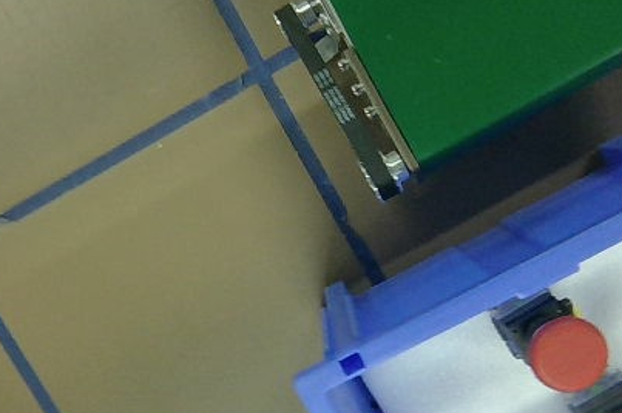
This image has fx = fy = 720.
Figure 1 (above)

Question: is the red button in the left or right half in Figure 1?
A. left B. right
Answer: B. right

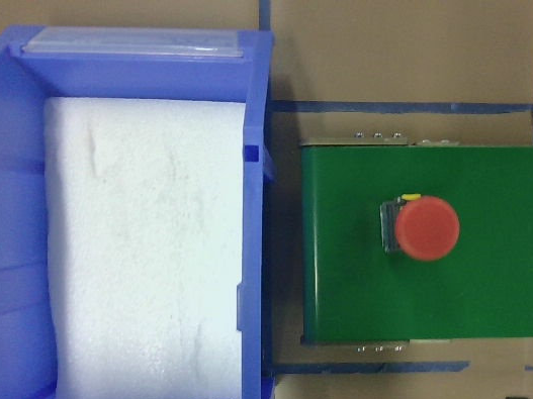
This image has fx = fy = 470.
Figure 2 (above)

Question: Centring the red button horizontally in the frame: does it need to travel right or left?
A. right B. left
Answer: B. left

